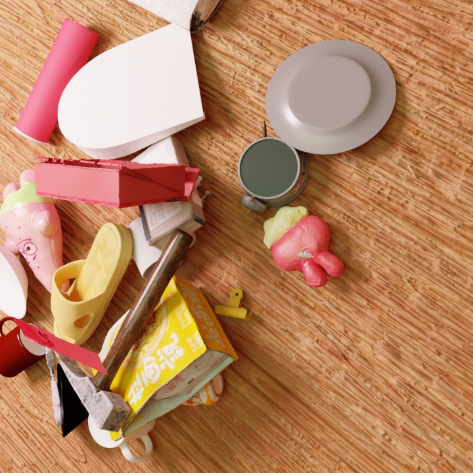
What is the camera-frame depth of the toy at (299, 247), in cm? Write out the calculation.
Edges: (285, 207), (319, 286)
Actual span parallel to the image plane ≈ 12.5 cm
Span in pixels = √((319 - 285)² + (286 - 207)²) = 86 px
Focal length ≈ 600 px
Distance from the camera = focal length × actual span / span in pixels = 600 × 12.5 / 86 = 87.2 cm
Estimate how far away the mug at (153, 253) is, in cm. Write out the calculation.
Edges: (139, 273), (195, 233)
Actual span parallel to the image plane ≈ 11.1 cm
Span in pixels = √((195 - 139)² + (273 - 233)²) = 69 px
Distance from the camera = focal length × actual span / span in pixels = 600 × 11.1 / 69 = 96.5 cm
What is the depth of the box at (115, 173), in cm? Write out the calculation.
Edges: (163, 27), (162, 203)
Actual span parallel to the image plane ≈ 27.0 cm
Span in pixels = √((163 - 162)² + (203 - 27)²) = 176 px
Distance from the camera = focal length × actual span / span in pixels = 600 × 27.0 / 176 = 92.0 cm
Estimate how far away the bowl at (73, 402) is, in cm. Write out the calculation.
Edges: (58, 365), (65, 436)
Actual span parallel to the image plane ≈ 12.3 cm
Span in pixels = √((65 - 58)² + (436 - 365)²) = 71 px
Distance from the camera = focal length × actual span / span in pixels = 600 × 12.3 / 71 = 103.9 cm
